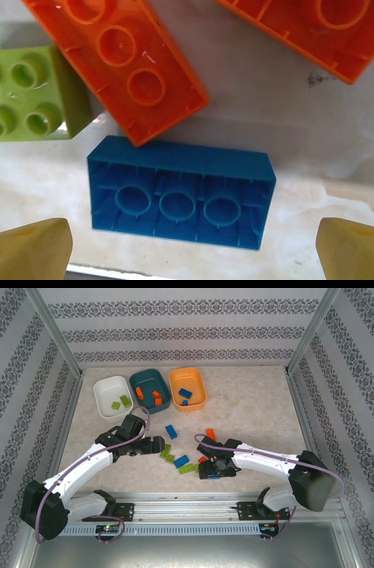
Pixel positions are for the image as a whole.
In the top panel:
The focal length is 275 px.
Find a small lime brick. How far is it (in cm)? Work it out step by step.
Position in the image: (22, 94)
Edge pixels: (27, 49), (33, 140)
Size in pixels = sqrt((33 - 27)^2 + (140 - 49)^2) = 91 px
True size: about 3.1 cm
Depth = focal length * true size / size in pixels = 275 * 3.1 / 91 = 9.4 cm
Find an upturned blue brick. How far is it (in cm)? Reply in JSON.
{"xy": [182, 191], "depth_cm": 9.5}
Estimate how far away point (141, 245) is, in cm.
13.7
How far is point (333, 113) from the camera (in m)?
0.10
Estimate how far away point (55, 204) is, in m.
0.13
